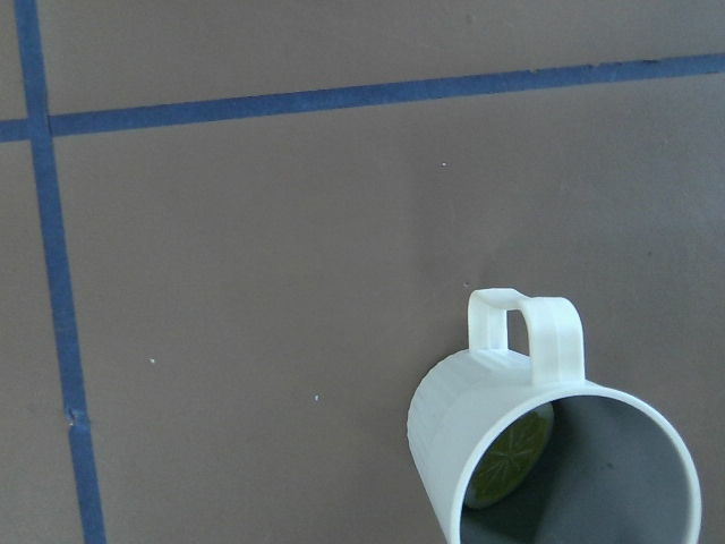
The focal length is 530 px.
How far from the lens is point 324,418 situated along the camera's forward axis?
253mm

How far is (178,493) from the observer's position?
24.7 cm

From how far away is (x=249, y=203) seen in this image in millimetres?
247

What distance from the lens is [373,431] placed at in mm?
255

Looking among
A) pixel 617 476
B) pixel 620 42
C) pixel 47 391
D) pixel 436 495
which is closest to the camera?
pixel 436 495

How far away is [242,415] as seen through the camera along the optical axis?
24.9 centimetres

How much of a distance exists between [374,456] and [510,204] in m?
0.139

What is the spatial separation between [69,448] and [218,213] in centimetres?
12.8

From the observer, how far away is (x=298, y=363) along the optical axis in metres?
0.251

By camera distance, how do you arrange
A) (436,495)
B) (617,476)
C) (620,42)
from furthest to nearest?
(620,42)
(617,476)
(436,495)

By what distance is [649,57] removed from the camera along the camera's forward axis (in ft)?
0.863

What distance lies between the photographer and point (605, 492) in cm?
22.0

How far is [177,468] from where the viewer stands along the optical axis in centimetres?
24.7

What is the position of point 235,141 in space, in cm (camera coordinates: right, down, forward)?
(-6.0, -6.2, 24.6)

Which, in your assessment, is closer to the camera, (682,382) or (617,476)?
(617,476)

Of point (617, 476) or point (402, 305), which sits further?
point (402, 305)

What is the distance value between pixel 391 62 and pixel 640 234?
15.0 centimetres

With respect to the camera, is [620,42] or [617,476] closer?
[617,476]

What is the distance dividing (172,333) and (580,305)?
0.198 meters

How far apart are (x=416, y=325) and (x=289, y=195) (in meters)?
0.087

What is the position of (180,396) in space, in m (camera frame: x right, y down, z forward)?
(-0.085, 0.056, 0.246)

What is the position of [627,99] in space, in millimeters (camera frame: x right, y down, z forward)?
(132, -88, 262)

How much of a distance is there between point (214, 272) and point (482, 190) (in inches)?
5.27
